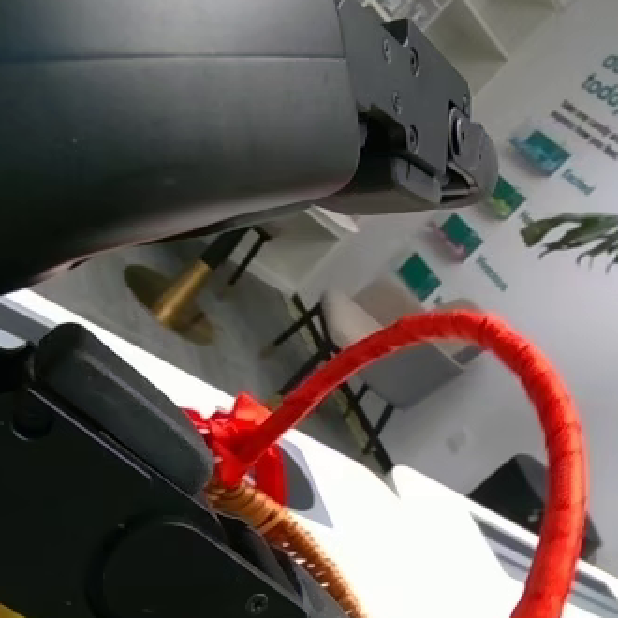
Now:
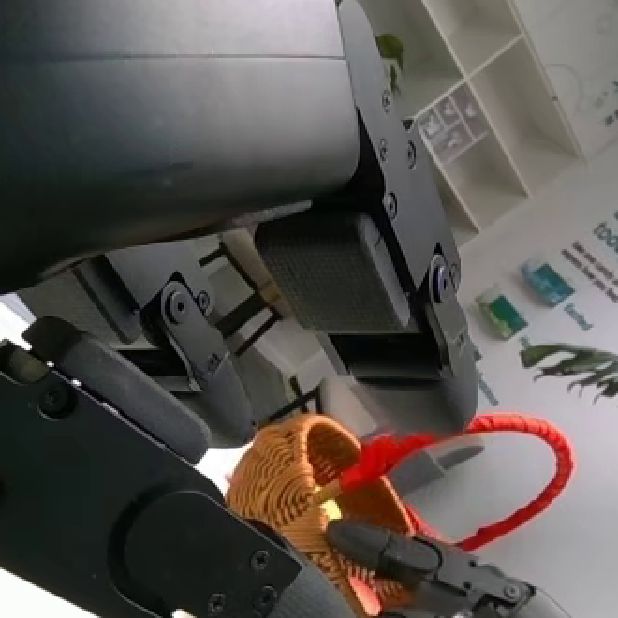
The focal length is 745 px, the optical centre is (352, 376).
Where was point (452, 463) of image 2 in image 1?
[465, 359]
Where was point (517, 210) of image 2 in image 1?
[497, 78]
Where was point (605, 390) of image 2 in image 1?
[617, 256]
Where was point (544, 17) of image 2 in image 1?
out of view
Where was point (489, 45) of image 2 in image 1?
out of view
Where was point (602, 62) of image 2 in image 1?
out of view
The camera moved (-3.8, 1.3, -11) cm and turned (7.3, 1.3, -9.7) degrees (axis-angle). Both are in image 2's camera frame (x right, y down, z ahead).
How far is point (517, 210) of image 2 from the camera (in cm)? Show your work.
In image 1: (497, 78)
Lens distortion: small
With the camera's turn undone = (497, 78) rotated by (-7.3, -1.3, 9.7) degrees = (512, 210)
Parallax in x = 512 - 517 = -5 px, too small to triangulate
Estimated depth ≈ 415.8 cm
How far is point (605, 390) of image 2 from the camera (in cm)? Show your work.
In image 1: (617, 256)
Lens distortion: small
With the camera's turn undone = (617, 256) rotated by (-7.3, -1.3, 9.7) degrees = (604, 396)
Parallax in y = 396 - 390 = 6 px, too small to triangulate
Estimated depth ≈ 202.5 cm
